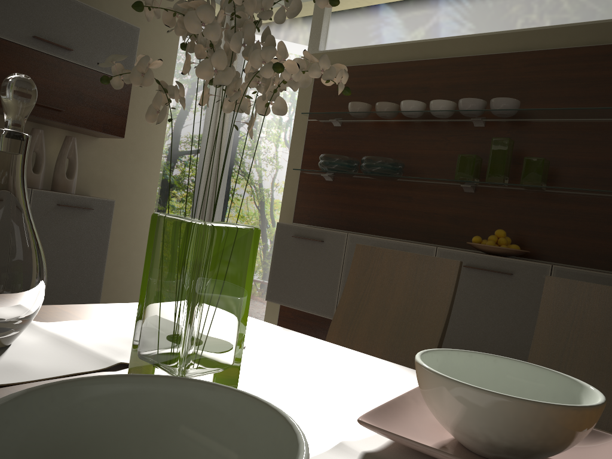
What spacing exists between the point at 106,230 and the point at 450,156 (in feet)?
7.84

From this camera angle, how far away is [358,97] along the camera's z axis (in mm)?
3844

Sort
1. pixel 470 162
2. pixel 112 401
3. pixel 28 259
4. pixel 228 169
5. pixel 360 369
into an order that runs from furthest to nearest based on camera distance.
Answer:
1. pixel 228 169
2. pixel 470 162
3. pixel 360 369
4. pixel 28 259
5. pixel 112 401

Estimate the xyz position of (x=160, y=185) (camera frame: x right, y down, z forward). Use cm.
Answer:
(-125, -38, 456)

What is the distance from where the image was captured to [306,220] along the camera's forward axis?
405 cm

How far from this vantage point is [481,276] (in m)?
2.83

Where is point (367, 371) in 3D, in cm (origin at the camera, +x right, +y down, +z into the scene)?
(12, 28, 103)

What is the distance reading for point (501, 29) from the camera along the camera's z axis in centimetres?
339

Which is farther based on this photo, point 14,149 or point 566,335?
point 566,335

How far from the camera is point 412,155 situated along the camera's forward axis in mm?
3535

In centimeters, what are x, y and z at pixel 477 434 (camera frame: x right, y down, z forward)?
(20, 24, 62)

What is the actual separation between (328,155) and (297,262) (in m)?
0.76

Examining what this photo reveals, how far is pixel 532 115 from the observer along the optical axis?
294cm

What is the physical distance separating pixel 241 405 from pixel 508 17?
3545 millimetres

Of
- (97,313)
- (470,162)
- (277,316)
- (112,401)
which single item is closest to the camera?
(112,401)

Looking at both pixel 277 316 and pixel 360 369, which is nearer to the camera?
pixel 360 369

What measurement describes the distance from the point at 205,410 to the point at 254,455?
0.21ft

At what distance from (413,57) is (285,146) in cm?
132

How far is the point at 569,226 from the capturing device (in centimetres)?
290

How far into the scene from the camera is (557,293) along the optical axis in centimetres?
133

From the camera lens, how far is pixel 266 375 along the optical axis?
905 mm

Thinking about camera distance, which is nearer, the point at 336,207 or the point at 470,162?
the point at 470,162

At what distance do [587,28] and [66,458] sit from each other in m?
3.36
